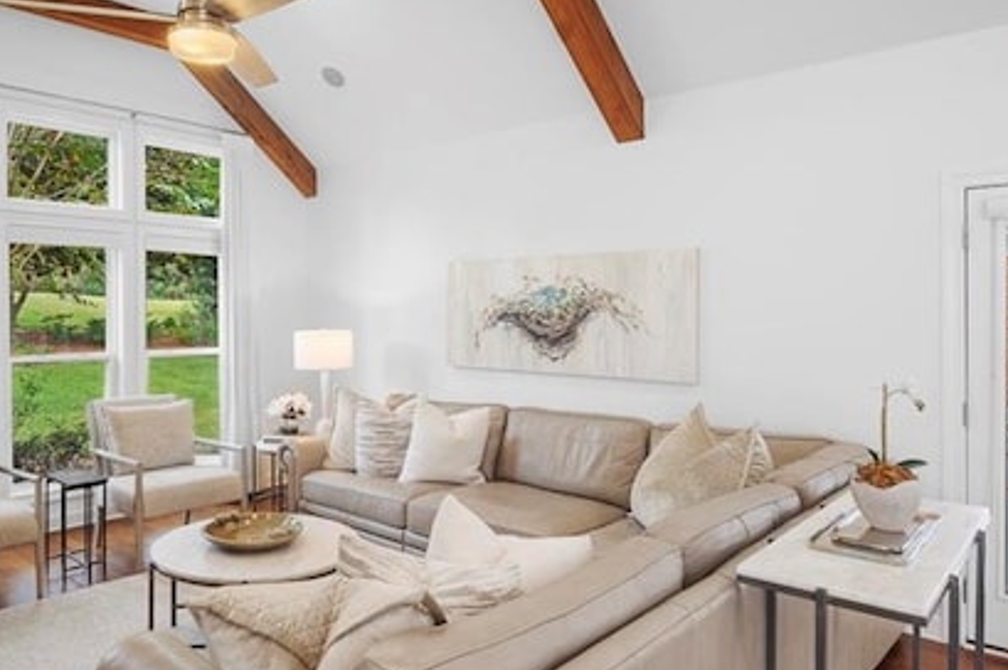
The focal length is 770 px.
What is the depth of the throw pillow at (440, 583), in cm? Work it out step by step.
Edges: (337, 558), (519, 594)
Physical size ≈ 39.5 cm
Size in pixels = √((519 − 337)² + (594 − 558)²) = 186 px
Depth = focal length × physical size / size in pixels = 770 × 39.5 / 186 = 163.5 cm
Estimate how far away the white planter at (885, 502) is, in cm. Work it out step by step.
Edges: (851, 494), (921, 494)
Physical size ≈ 19.8 cm
Size in pixels = 921 − 851 = 70 px
Depth = focal length × physical size / size in pixels = 770 × 19.8 / 70 = 217.8 cm
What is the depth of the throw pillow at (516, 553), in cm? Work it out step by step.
Edges: (436, 511), (590, 557)
Physical size ≈ 38.7 cm
Size in pixels = √((590 − 436)² + (557 − 511)²) = 161 px
Depth = focal length × physical size / size in pixels = 770 × 38.7 / 161 = 185.1 cm
